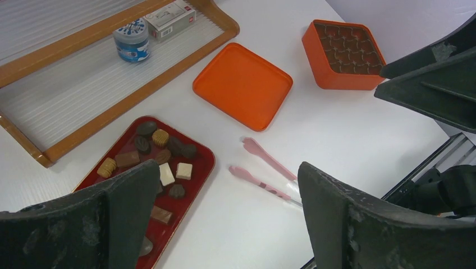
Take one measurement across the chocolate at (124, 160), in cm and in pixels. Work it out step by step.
Physical size ≈ 3.7 cm
Endpoints: (115, 162), (138, 157)
Size in the image = √((138 − 115)² + (162 − 157)²) = 24 px
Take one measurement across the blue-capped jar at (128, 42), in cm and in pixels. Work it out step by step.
Physical size ≈ 6.4 cm
Endpoints: (116, 46), (148, 37)
Size in the image = √((148 − 116)² + (46 − 37)²) = 33 px
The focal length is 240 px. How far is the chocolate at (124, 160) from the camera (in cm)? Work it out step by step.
Depth = focal length × physical size ÷ size in the image = 240 × 3.7 ÷ 24 = 37.0 cm
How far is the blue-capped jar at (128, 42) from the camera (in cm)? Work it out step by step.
Depth = focal length × physical size ÷ size in the image = 240 × 6.4 ÷ 33 = 46.5 cm
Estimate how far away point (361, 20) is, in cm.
76.5
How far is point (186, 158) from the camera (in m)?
0.44
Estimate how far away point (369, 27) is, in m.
0.75
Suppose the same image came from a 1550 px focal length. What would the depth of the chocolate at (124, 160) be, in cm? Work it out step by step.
Depth = focal length × physical size ÷ size in the image = 1550 × 3.7 ÷ 24 = 239.0 cm
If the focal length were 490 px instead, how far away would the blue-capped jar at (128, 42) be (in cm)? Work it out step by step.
Depth = focal length × physical size ÷ size in the image = 490 × 6.4 ÷ 33 = 95.0 cm
